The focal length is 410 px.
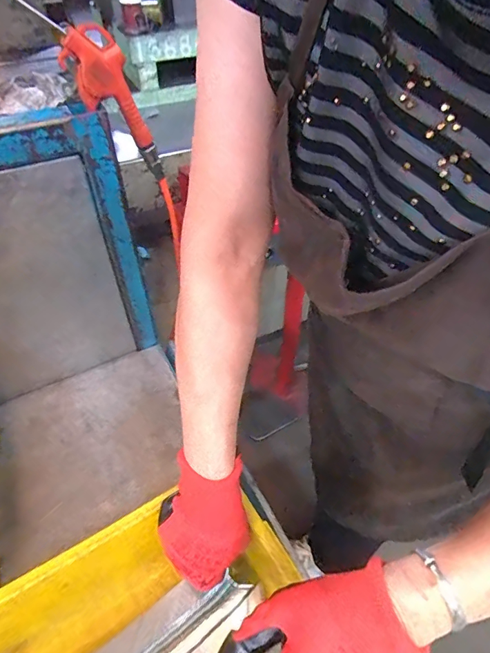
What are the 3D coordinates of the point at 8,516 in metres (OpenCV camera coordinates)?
(-0.310, 0.249, 0.534)

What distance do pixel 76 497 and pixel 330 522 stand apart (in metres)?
0.726

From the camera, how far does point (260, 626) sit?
282mm

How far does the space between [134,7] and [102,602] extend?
967 millimetres

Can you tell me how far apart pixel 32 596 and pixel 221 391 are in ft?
0.902

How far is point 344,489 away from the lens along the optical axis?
1.958ft

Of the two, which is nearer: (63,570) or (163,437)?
(63,570)

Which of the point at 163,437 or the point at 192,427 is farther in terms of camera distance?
the point at 163,437

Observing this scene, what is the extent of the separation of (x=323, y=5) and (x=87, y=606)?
0.589 meters

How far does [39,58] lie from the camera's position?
1.173 metres

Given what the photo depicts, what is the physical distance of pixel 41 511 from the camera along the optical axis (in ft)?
1.755

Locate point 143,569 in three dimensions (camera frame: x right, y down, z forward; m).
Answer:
(-0.122, 0.291, 0.489)

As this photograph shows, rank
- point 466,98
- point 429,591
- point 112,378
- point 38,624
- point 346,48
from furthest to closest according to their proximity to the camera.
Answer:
1. point 112,378
2. point 38,624
3. point 429,591
4. point 346,48
5. point 466,98

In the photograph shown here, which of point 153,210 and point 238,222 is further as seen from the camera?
point 153,210

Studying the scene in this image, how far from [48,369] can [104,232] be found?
0.255 m

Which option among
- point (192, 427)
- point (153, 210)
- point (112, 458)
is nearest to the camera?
point (192, 427)

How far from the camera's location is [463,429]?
0.396 meters

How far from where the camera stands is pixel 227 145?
0.285 meters

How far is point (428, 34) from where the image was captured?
167mm

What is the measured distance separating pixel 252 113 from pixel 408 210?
126 millimetres

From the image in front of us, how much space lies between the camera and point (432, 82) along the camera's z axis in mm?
174

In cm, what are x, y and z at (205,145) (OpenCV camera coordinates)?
(-2.9, -13.1, 29.6)

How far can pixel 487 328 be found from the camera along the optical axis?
0.721 feet
